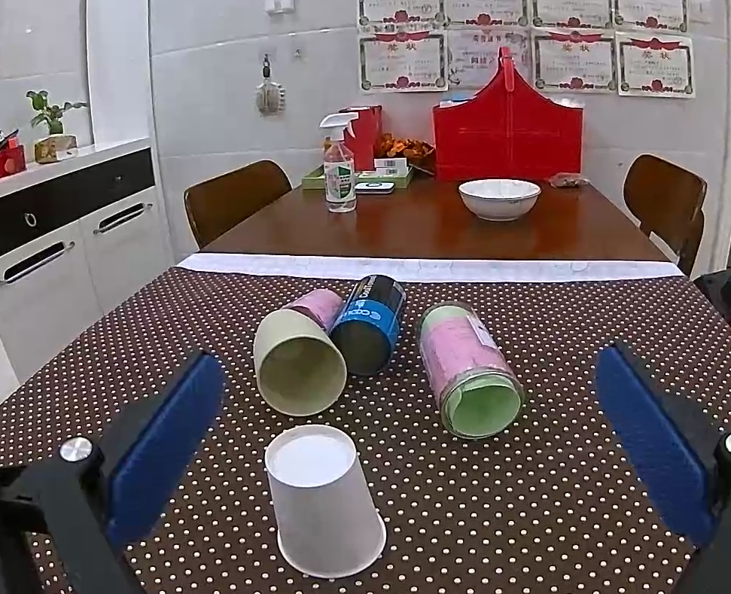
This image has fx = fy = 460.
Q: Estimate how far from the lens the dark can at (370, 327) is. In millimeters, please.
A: 446
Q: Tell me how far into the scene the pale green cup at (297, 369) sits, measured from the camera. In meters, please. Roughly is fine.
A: 0.44
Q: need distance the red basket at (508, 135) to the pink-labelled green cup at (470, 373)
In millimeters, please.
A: 978
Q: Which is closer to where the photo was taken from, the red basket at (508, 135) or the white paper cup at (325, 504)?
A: white paper cup
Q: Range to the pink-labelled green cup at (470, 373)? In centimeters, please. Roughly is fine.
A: 35
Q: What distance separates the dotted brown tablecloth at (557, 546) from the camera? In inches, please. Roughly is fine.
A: 10
